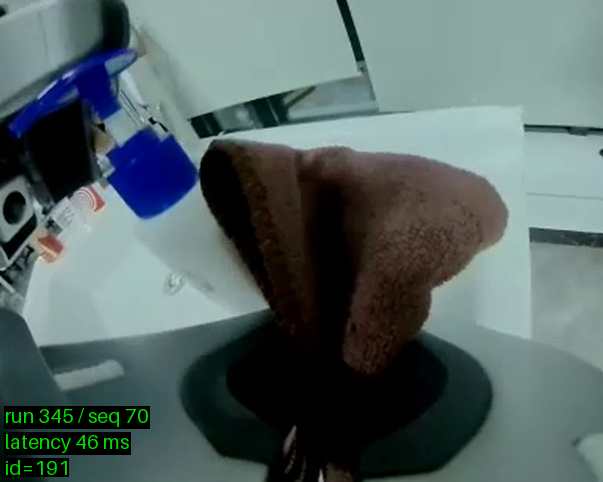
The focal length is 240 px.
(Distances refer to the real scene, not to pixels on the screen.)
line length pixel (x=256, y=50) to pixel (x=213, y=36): 12.7 inches
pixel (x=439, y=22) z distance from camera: 17.3 inches
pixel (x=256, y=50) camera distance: 35.7 inches
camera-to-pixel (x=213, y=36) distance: 38.0 inches
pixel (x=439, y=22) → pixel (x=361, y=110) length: 18.5 inches
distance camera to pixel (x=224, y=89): 49.4 inches
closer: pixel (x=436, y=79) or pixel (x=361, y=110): pixel (x=436, y=79)
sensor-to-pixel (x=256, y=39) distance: 33.7 inches
